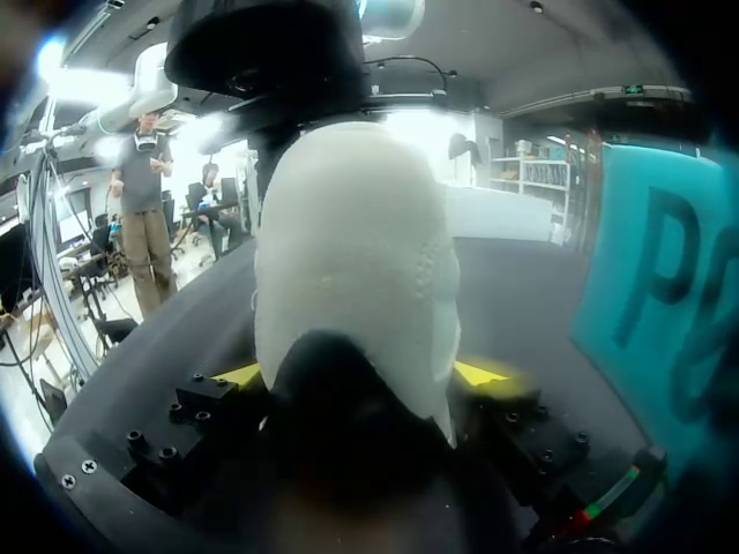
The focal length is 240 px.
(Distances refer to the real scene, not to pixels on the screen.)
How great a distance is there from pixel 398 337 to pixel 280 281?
36 mm

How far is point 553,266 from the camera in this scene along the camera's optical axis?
298 millimetres

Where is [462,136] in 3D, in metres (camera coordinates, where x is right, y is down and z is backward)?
(2.003, -2.849, -3.937)

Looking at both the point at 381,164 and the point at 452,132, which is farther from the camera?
the point at 452,132

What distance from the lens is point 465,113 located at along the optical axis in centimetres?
381.7

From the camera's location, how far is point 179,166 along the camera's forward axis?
291.6cm

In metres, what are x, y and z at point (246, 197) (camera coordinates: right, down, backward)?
(-1.059, -0.757, -1.982)

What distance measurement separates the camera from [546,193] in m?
2.764

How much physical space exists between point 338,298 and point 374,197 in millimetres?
28

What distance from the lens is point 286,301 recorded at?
0.065 meters

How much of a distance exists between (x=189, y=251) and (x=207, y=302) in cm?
428.3

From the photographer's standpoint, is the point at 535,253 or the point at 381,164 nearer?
the point at 381,164

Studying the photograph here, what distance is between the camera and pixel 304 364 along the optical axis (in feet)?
0.200

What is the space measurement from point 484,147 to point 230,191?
15.515ft

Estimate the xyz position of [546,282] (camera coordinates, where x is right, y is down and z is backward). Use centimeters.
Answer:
(23.5, 0.3, -24.5)

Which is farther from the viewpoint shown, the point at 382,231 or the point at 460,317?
the point at 460,317

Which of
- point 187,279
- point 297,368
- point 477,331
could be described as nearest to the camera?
point 297,368

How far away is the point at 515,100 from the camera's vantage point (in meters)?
2.881

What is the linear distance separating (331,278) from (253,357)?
0.118 meters

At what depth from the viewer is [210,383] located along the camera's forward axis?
2.66 inches

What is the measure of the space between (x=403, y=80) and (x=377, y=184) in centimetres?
491.9

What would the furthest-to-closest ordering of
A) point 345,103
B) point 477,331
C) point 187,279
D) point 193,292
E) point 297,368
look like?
point 187,279
point 193,292
point 477,331
point 345,103
point 297,368

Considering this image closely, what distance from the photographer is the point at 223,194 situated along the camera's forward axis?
6.791 feet
